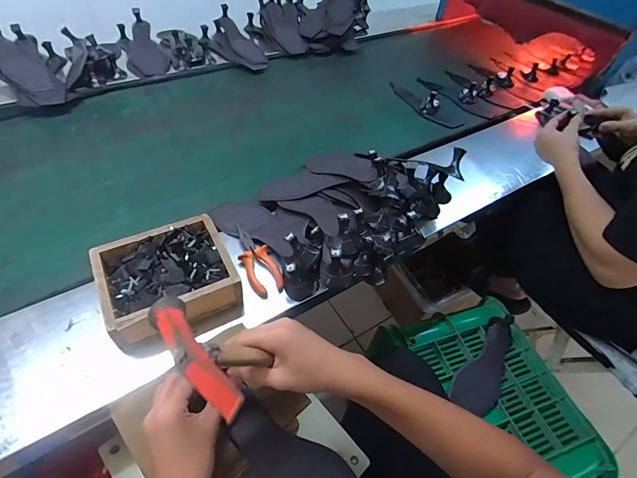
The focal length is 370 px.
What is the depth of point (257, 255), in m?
0.61
